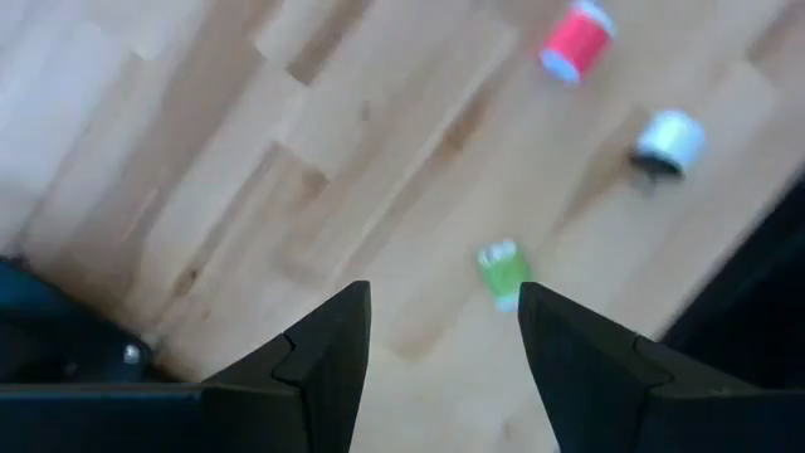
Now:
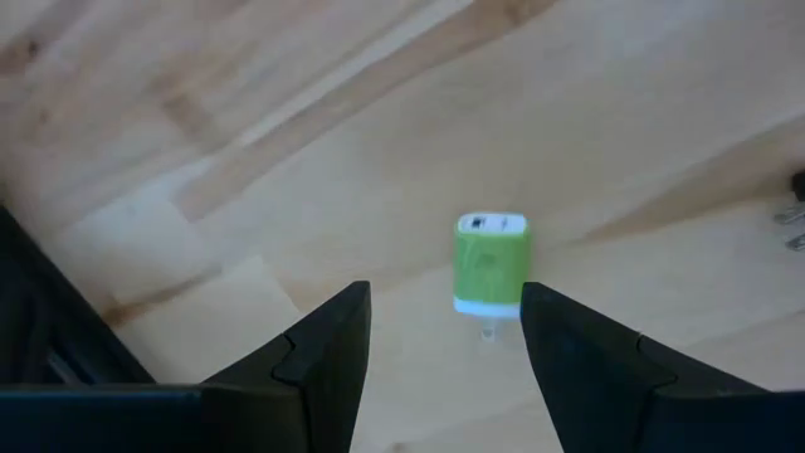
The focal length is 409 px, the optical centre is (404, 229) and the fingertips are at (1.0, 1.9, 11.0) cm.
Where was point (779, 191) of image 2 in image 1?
[626, 166]
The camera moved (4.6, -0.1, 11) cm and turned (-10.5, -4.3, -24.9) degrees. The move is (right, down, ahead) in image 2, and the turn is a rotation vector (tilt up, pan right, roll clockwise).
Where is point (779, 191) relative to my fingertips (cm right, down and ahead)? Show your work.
Same point in image 1: (626, 166)
Lens distortion: small
Without the rotation = (626, 166) rotated by (10.5, 4.3, 24.9) degrees = (696, 200)
Disparity in x = 696 − 779 = -83 px
Pixels from centre = 696 − 404 = 292 px
Depth = (focal length × move right − pixels from centre × move ahead) / disparity = (409 × 4.6 − 292 × 11) / (-83) = (1881.4 − 3212) / (-83) = -1330.6 / (-83) = 16.0 cm
Right of the camera ≈ 14.9 cm
Down from the camera ≈ -1.5 cm
Offset = (right, down, depth) − fingertips = (14.9, -1.5, 16.0) − (1.0, 1.9, 11.0) = (13.9, -3.4, 5.0) cm
Would the fingertips close on that exact spot? no
